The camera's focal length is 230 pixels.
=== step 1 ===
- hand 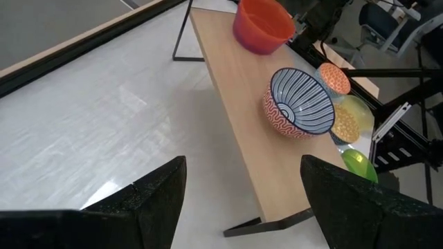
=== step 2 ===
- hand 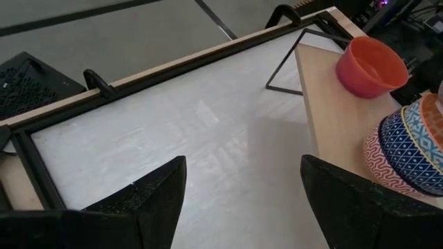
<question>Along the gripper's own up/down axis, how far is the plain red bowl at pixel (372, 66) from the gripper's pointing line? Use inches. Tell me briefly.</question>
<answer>0.8 in up in the wrist view.</answer>
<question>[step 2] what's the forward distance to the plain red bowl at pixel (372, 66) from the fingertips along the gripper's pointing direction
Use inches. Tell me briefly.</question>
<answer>13.8 in from the fingertips.</answer>
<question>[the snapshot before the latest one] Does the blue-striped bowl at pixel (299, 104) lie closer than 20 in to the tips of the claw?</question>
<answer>Yes</answer>
